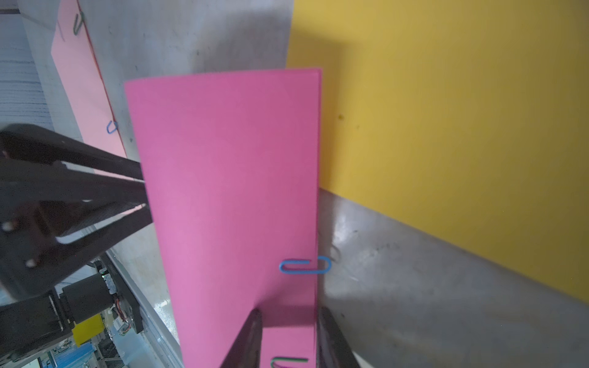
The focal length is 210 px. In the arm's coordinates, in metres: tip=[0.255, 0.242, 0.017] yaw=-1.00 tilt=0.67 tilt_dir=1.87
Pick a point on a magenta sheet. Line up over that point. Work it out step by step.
Magenta sheet: at (228, 129)
Spot straight below the gripper: (292, 313)
Gap right in the picture ≈ -0.015 m
Gap up in the picture ≈ 0.075 m
Picture right, in the arm's axes = (cos(yaw), sin(yaw)) = (cos(-1.00), sin(-1.00)) = (0.540, -0.841)
Picture up, in the arm's axes = (-sin(yaw), cos(yaw)) = (0.841, 0.540)
Move = gap right · picture right + gap up · picture up = -0.015 · (0.540, -0.841) + 0.075 · (0.841, 0.540) = (0.055, 0.053) m
New position = tip + move = (0.255, 0.242) + (0.055, 0.053) = (0.310, 0.295) m
Distance to move = √(0.055² + 0.053²) = 0.076 m
Lined up before moving (within 0.02 m)? 0.076 ≥ 0.02, so no
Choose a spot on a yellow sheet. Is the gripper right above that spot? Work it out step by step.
Yellow sheet: at (455, 133)
Spot straight below the gripper: (292, 313)
Gap right in the picture ≈ 0.045 m
Gap up in the picture ≈ 0.074 m
Picture right, in the arm's axes = (cos(yaw), sin(yaw)) = (cos(-1.00), sin(-1.00)) = (0.540, -0.841)
Picture up, in the arm's axes = (-sin(yaw), cos(yaw)) = (0.841, 0.540)
Move = gap right · picture right + gap up · picture up = 0.045 · (0.540, -0.841) + 0.074 · (0.841, 0.540) = (0.087, 0.002) m
New position = tip + move = (0.255, 0.242) + (0.087, 0.002) = (0.342, 0.244) m
Distance to move = √(0.087² + 0.002²) = 0.087 m
Lined up (within 0.02 m)? 0.087 ≥ 0.02, so no
